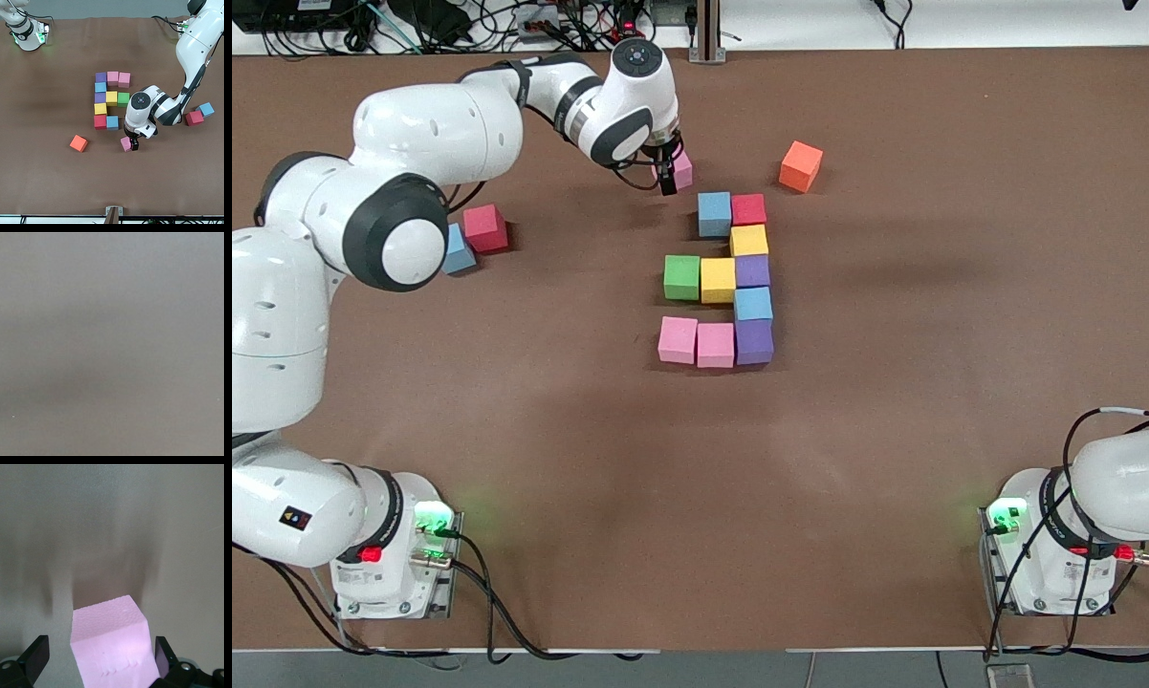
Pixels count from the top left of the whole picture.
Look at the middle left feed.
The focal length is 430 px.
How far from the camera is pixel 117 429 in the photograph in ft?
2.162

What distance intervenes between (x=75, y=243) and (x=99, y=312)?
10.3cm

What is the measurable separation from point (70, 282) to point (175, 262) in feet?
0.495

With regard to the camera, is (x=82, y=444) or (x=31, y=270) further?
(x=82, y=444)

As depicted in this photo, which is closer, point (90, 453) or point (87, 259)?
point (87, 259)

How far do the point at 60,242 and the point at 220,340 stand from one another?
0.879 feet

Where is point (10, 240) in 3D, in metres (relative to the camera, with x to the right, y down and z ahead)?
(-0.141, -0.145, 0.605)

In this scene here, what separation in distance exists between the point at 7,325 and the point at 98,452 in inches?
9.26

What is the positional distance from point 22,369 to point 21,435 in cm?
10.3

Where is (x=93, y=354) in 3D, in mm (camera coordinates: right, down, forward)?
(-27, 16, 635)

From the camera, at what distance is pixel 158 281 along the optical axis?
0.608m

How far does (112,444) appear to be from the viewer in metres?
0.665

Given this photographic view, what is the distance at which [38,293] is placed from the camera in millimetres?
619

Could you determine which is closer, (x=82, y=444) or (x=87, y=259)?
(x=87, y=259)

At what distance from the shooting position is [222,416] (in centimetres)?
64.8

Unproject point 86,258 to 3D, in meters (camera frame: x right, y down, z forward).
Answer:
(-0.035, -0.121, 0.606)

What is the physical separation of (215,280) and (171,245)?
3.17 inches

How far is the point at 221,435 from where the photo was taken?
655mm

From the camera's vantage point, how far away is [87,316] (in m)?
0.623

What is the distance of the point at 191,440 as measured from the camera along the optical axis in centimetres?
65.8

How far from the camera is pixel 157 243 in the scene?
597 mm
